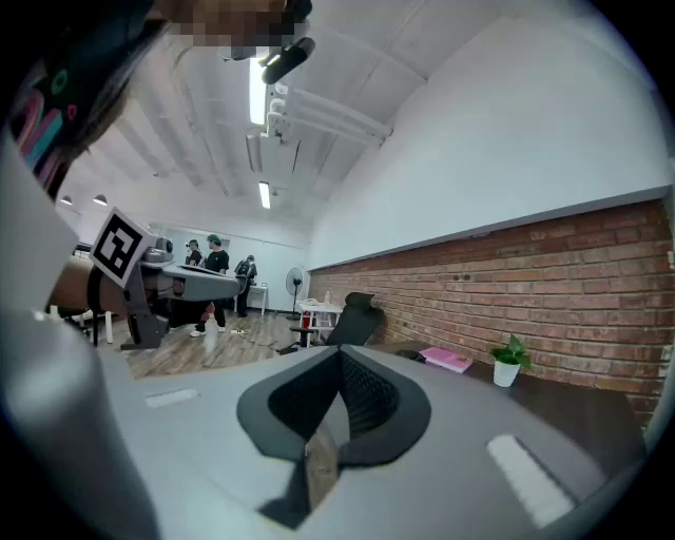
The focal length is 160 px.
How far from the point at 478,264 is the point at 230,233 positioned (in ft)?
16.95

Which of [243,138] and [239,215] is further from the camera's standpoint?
[239,215]

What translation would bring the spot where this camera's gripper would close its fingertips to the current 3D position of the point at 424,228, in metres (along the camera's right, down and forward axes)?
(0.531, -0.291, 0.802)

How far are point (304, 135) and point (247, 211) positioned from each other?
3.17 metres

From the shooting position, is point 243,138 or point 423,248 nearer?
point 423,248

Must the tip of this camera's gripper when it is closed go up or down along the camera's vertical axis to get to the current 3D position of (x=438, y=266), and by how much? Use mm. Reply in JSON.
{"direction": "up", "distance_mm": 54}

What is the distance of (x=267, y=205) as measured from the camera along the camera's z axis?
376.7 centimetres

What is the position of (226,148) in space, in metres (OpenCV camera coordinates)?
(-2.105, -2.186, 2.145)

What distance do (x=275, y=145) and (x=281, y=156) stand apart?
0.740 ft

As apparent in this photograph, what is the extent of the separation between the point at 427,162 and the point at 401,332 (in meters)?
1.25

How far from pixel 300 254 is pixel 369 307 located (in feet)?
11.68

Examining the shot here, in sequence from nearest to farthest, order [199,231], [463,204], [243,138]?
[463,204] < [243,138] < [199,231]

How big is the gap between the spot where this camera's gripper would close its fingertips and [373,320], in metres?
1.31

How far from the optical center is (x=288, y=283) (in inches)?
165.46

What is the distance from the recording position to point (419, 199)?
968 millimetres

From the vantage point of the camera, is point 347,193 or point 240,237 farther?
point 240,237

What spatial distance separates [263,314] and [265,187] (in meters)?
3.13

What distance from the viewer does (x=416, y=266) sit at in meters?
1.11

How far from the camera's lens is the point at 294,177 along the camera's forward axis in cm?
287.5

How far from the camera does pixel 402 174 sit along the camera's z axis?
3.795 ft

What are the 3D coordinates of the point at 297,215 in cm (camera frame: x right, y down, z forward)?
(-126.6, -152.0, 453.2)

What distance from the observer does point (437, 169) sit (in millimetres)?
822

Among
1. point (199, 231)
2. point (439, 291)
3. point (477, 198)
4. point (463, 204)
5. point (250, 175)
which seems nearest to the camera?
point (477, 198)

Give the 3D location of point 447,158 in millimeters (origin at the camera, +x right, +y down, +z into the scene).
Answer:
(649, -653, 743)

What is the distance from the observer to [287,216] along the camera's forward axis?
4.48m

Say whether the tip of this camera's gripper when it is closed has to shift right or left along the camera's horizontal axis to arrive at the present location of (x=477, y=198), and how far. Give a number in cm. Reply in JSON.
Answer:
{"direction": "right", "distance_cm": 66.5}

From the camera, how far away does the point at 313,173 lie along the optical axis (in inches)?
106.54
